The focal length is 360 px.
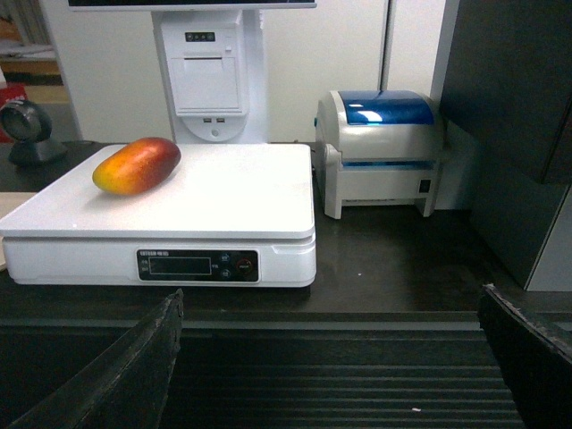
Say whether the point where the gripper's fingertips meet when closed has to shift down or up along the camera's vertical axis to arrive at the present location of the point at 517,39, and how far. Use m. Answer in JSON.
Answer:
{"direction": "up", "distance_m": 0.192}

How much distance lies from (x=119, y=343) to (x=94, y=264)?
361mm

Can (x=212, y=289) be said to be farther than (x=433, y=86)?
No

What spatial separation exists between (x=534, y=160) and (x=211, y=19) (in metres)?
0.49

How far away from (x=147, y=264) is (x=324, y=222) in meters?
0.28

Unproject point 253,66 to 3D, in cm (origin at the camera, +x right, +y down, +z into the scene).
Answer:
(-6.7, -27.0, 62.2)

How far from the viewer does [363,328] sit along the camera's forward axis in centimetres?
41.0

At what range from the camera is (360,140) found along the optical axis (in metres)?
0.51

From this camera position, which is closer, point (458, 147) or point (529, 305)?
point (529, 305)

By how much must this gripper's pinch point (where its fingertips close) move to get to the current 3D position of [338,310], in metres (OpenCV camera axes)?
(0.041, 0.073, 0.297)

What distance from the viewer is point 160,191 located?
457mm

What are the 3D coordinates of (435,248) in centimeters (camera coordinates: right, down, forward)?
(19.9, 3.4, 50.3)

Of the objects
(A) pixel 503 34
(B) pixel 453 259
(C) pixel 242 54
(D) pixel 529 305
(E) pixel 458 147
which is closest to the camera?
(A) pixel 503 34

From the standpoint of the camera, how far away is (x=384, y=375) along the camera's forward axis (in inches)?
17.65

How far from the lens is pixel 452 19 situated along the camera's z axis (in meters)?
0.47

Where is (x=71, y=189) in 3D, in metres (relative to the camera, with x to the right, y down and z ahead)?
(-0.286, -0.044, 0.467)

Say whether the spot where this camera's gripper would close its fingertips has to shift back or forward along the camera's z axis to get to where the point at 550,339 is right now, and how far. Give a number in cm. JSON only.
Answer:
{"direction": "back", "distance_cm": 2.5}

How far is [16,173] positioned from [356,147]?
700 mm

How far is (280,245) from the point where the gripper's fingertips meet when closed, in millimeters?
284

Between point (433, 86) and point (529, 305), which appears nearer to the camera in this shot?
point (529, 305)

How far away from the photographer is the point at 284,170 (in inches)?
20.51

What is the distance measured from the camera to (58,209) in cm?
42.3

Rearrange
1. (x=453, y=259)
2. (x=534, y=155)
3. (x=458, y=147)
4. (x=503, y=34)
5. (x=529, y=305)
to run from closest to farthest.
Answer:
(x=534, y=155)
(x=503, y=34)
(x=529, y=305)
(x=453, y=259)
(x=458, y=147)

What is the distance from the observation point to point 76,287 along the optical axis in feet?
1.41

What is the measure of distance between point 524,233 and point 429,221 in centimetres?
15.6

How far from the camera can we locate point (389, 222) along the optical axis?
1.856 ft

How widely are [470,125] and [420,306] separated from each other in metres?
0.22
